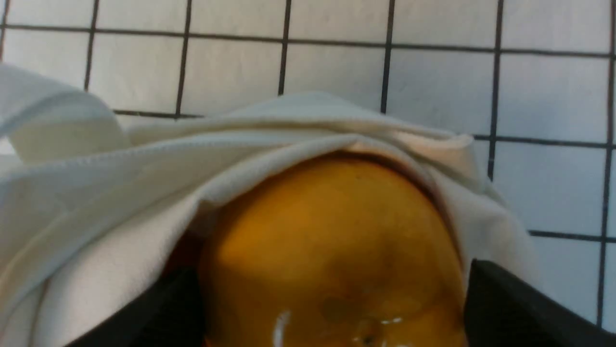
Seen from the camera, the point at (566,329) lies at a depth of 0.088 m.
The camera is separated from the point at (569,328) by 0.088 m.
In this image, the depth of the point at (516,320) is roughly 0.102 m.
Measured point to point, the point at (569,328) and the point at (516,320) are 0.015 m apart.
